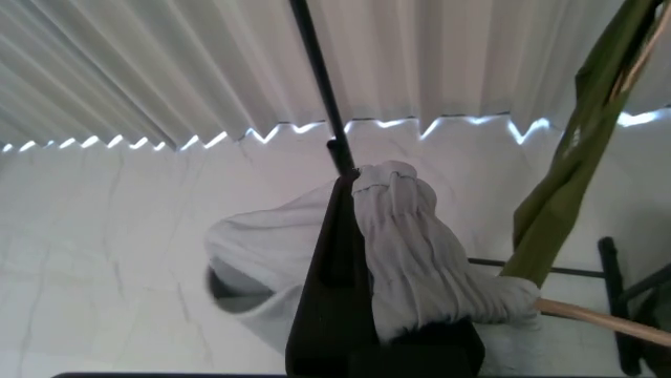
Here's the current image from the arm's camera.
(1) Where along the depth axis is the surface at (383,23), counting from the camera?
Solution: 1.123 m.
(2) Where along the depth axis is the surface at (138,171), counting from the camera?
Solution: 1.797 m.
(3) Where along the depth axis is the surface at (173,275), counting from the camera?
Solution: 1.444 m.
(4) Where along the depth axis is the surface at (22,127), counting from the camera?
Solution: 1.964 m.
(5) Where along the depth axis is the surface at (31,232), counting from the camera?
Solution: 1.770 m.
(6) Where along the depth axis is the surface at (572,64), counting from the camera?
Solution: 1.115 m.
